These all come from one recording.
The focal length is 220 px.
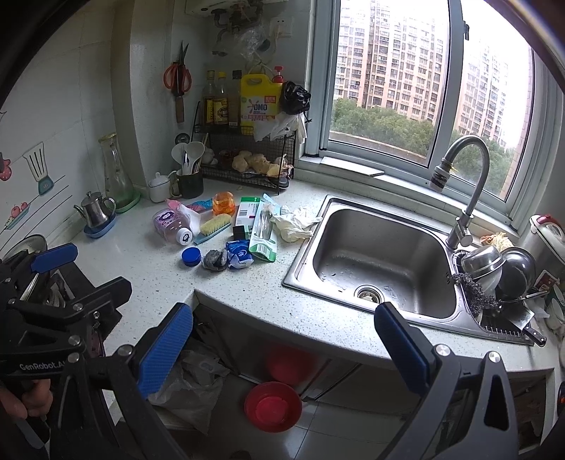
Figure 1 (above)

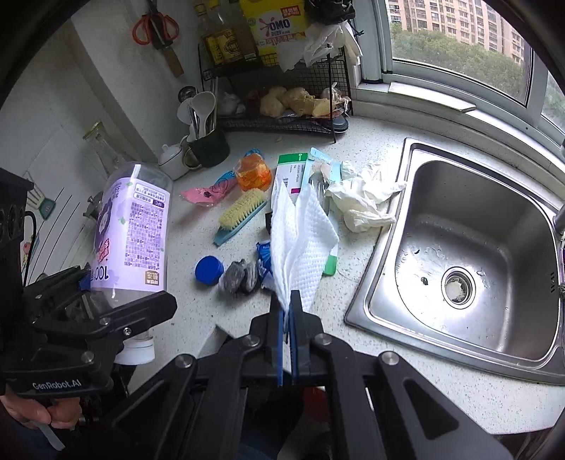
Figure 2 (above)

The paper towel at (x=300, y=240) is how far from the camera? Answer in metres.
About 0.142 m.
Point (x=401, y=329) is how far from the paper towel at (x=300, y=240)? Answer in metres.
Approximately 0.188 m.
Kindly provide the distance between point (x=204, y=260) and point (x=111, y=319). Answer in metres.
Best guess: 0.251 m.
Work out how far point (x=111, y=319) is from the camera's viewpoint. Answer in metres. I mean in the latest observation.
Roughly 0.077 m from the viewpoint.
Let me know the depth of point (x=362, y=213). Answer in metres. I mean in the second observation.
I'd say 0.278 m.
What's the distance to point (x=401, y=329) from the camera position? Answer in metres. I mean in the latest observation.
That's 0.220 m.
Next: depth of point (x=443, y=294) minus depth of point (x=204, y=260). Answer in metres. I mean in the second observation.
About 0.067 m further away.
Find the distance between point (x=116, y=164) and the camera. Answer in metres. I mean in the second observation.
Close to 0.418 m.
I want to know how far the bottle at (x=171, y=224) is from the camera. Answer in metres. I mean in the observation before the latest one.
Depth: 0.476 m.
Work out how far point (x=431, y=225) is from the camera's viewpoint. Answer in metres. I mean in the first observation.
0.633 m, roughly.
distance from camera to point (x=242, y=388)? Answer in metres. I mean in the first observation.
0.868 m from the camera.
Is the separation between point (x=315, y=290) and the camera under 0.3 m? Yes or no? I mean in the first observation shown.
No
